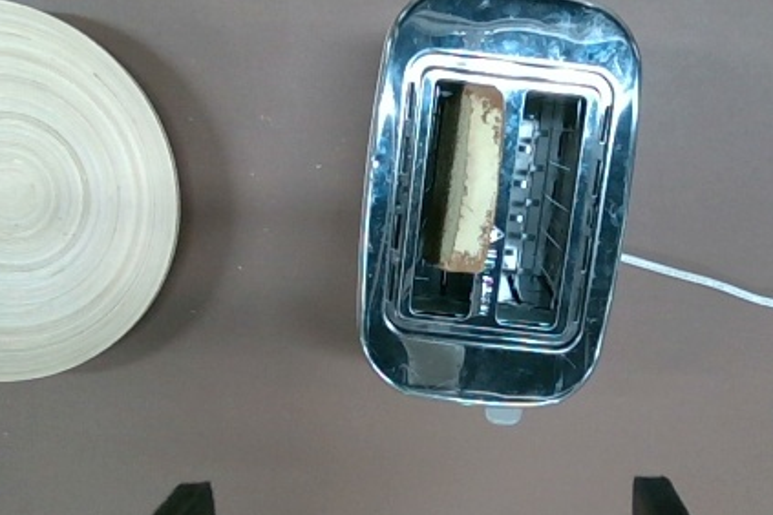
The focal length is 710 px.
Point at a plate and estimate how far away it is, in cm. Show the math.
Pixel: (31, 187)
Edge pixels: (31, 8), (31, 377)
Size in the image = 377 − 8 = 369 px
Real size ≈ 29.0 cm
Depth = focal length × real size / size in the image = 710 × 29.0 / 369 = 55.8 cm
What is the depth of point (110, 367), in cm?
61.1
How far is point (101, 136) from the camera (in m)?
0.56
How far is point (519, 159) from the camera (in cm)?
51.3
